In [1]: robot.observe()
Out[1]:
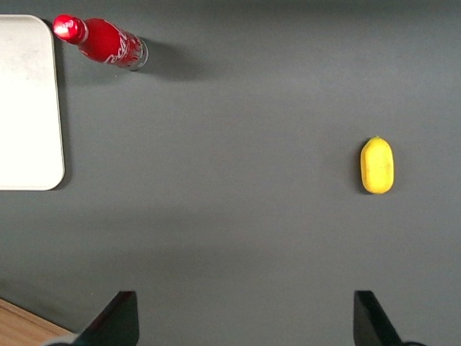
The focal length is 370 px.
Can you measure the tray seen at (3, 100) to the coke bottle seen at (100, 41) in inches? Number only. 10.4
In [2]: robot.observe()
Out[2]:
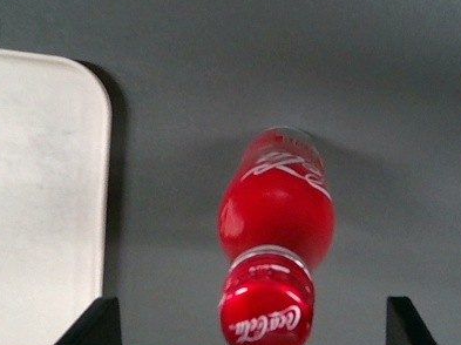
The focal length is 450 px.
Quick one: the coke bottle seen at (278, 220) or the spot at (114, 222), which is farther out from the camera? spot at (114, 222)
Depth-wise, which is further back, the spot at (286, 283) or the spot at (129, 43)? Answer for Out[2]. spot at (129, 43)
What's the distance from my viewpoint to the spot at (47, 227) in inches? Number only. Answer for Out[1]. 25.0
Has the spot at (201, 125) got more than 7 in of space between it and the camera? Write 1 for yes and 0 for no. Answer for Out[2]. 1
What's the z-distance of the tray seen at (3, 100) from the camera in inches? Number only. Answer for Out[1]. 23.8
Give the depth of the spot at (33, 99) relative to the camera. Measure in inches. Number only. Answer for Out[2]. 12.1
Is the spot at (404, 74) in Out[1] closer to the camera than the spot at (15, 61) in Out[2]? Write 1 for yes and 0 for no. 0
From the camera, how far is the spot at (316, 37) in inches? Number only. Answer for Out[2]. 11.0
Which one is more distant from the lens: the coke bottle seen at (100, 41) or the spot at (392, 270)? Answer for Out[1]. spot at (392, 270)
